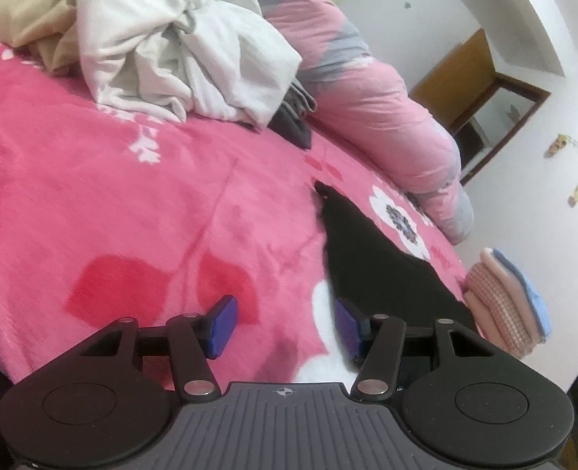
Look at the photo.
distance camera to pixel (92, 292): 10.6 centimetres
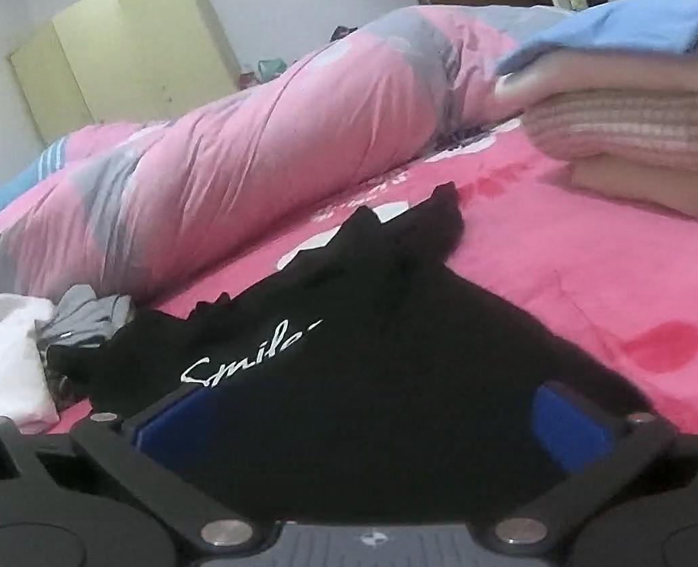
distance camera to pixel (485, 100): 88.7 centimetres
